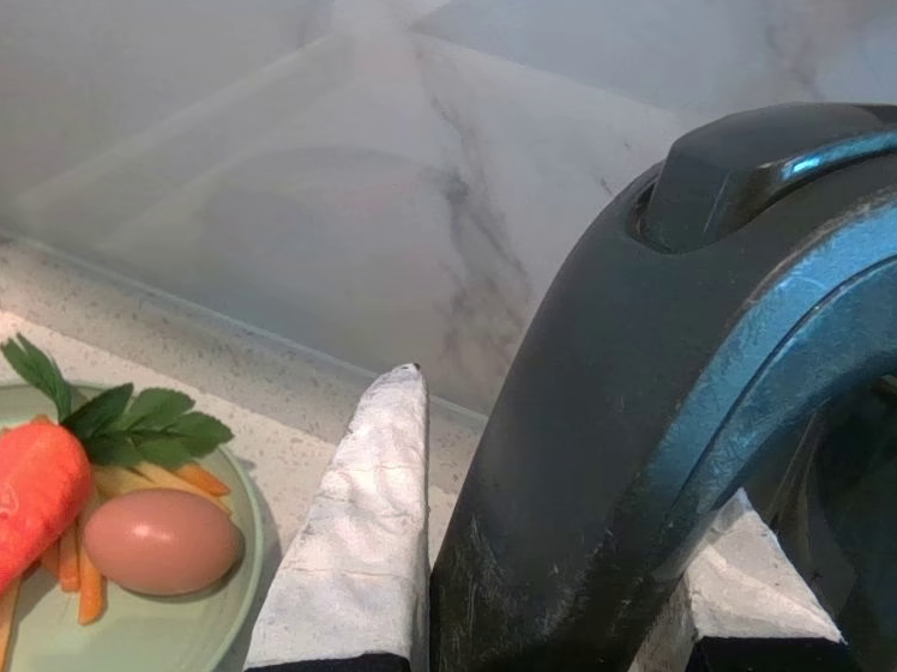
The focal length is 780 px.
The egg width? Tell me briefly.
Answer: I'd put it at 44 millimeters.
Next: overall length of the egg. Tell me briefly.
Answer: About 62 millimeters.
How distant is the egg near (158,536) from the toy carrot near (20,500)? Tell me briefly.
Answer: Somewhere around 55 millimeters.
